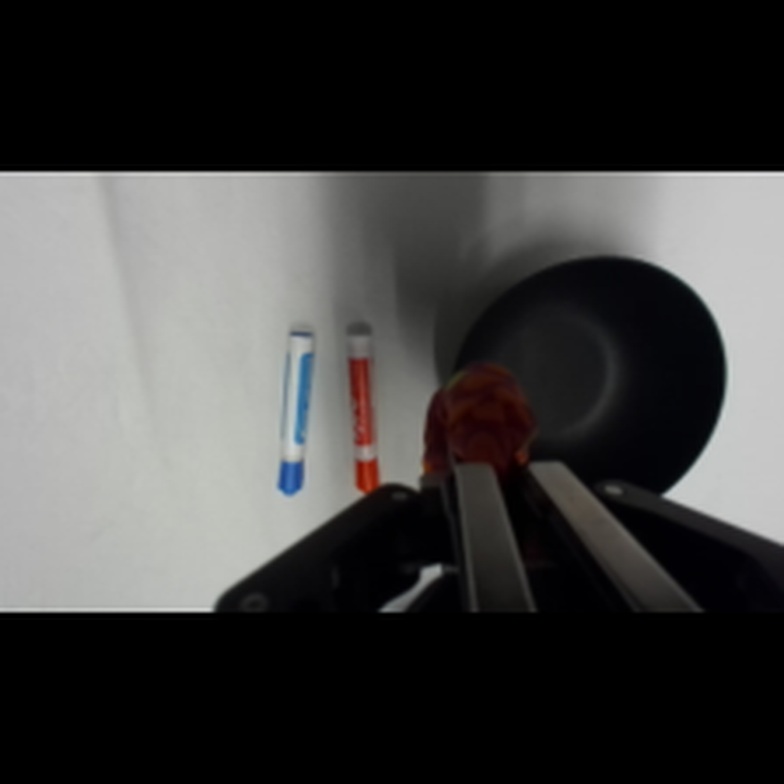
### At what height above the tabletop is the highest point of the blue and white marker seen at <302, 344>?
Around 0.016 m.

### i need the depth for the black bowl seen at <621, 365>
Around 0.310 m.

